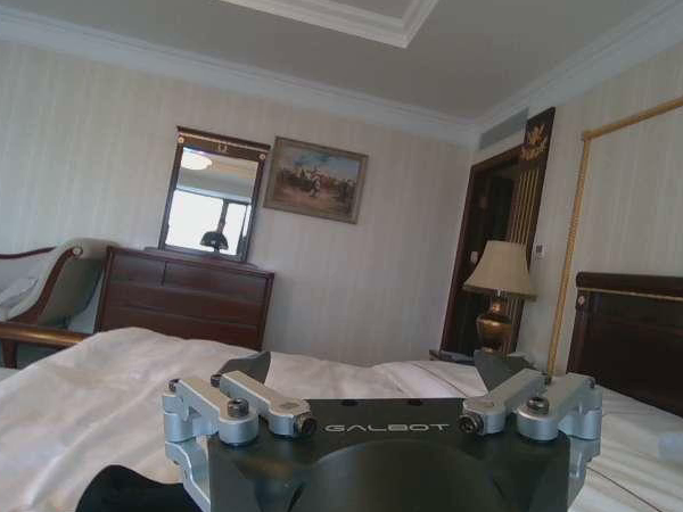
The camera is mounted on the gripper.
From the camera, how far is the spot at (0, 281)? Tell me briefly.
Answer:
The camera is 3.20 m from the spot at (0, 281).
From the camera, how far is the spot at (100, 79)? Tell me briefly.
Answer:
The camera is 3.47 m from the spot at (100, 79).
From the camera, how far is the spot at (616, 130)? Tell me briefly.
Answer:
The camera is 2.24 m from the spot at (616, 130).
From the camera, how far is the spot at (467, 331)? Tell me briefly.
Answer:
The camera is 3.71 m from the spot at (467, 331).
